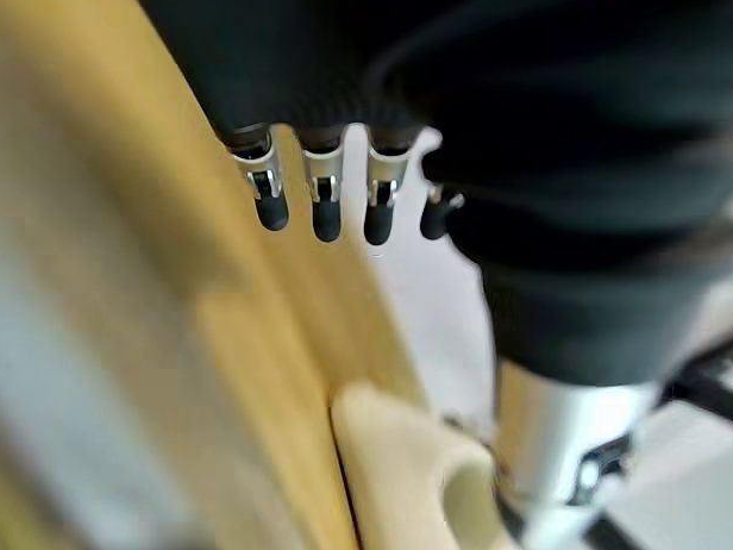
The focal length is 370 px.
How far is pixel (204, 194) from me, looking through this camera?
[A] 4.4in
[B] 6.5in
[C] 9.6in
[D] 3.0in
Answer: B
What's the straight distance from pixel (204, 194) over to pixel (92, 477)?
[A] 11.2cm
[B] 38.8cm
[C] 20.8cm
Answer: A
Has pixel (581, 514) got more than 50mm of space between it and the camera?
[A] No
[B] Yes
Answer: B
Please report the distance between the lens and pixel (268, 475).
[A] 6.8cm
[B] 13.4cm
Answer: B
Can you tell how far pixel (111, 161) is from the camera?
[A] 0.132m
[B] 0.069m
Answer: A
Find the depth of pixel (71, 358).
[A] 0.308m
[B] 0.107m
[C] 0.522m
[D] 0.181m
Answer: B
